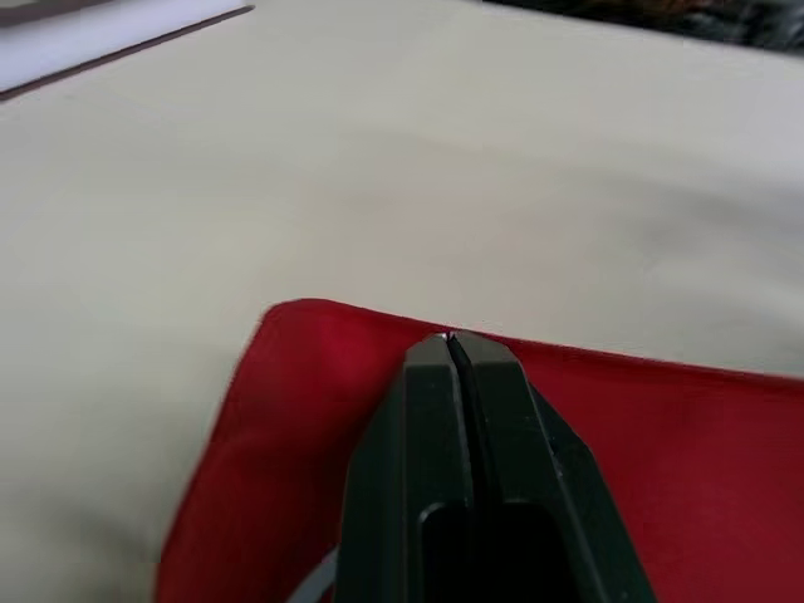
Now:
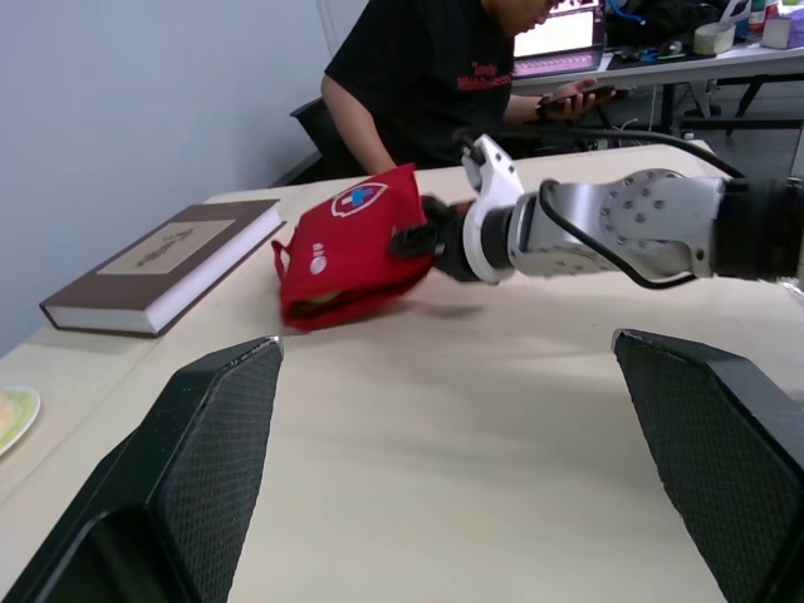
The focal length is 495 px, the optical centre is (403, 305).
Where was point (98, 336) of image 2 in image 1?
out of view
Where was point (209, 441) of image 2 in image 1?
on the gripper
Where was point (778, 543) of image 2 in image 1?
on the gripper
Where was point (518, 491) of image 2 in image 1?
out of view
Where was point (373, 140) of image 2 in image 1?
out of view
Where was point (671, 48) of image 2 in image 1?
out of view
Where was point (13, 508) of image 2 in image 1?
out of view
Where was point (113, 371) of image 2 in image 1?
out of view
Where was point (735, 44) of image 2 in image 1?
out of view
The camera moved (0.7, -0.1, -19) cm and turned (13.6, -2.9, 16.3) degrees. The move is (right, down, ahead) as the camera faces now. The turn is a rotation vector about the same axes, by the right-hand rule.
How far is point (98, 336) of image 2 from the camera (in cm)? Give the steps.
Match in image 1: out of view, so can't triangulate
Depth by eye ≈ 52.9 cm
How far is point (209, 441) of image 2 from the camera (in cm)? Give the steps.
Match in image 1: it moves with the camera, so can't triangulate
Depth by eye ≈ 6.8 cm
